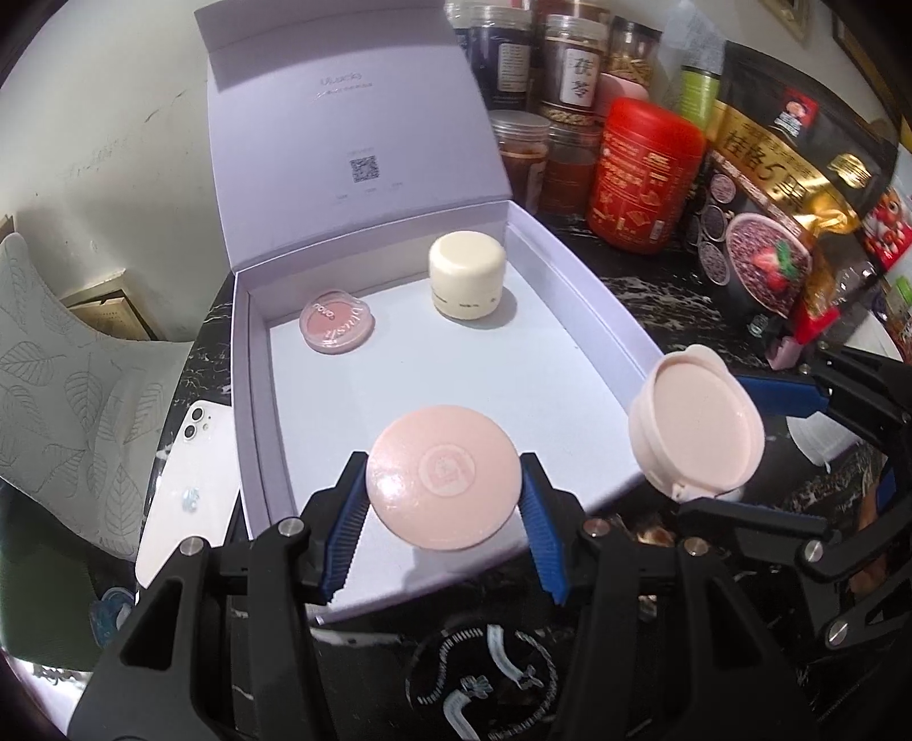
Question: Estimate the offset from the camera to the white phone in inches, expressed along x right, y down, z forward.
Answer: (-6.5, 2.9, 6.9)

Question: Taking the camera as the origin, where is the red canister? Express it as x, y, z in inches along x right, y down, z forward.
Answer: (7.1, -6.9, 9.6)

